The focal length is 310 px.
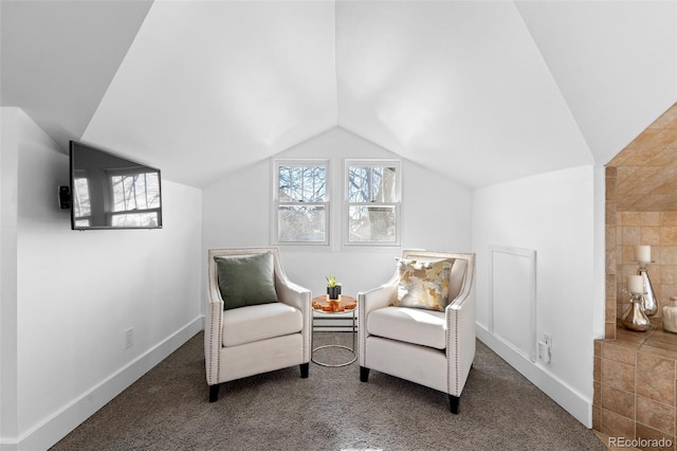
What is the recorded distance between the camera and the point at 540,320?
88.5 inches

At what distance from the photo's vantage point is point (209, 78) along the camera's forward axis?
179 centimetres

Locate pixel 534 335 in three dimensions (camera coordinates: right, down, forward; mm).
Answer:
(1430, 798, 2289)

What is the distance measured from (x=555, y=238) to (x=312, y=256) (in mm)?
2226

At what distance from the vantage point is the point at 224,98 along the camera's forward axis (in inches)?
80.1

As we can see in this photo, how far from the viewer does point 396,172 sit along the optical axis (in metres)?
3.56

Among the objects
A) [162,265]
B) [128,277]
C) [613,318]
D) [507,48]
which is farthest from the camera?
[162,265]

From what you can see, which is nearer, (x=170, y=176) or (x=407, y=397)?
(x=407, y=397)

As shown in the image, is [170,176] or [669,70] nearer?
[669,70]

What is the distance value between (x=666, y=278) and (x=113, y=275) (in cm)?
384

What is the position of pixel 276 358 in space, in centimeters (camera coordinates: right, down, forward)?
(-44, 95, 224)

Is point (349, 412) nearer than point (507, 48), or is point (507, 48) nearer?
point (507, 48)

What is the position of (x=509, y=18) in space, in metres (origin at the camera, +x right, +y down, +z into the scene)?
(0.75, -0.91, 1.38)

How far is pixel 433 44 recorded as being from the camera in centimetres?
166

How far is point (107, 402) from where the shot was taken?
200 cm

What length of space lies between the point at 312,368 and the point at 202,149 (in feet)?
6.49

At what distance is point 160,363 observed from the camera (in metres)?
2.58

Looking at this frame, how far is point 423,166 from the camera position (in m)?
3.46

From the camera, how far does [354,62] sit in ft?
6.90

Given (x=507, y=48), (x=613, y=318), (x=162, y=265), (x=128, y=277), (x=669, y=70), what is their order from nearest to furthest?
(x=669, y=70)
(x=507, y=48)
(x=613, y=318)
(x=128, y=277)
(x=162, y=265)

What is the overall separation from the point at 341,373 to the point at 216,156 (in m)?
2.11

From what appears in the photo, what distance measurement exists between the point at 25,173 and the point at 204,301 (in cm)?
218

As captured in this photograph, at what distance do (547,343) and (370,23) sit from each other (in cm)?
232
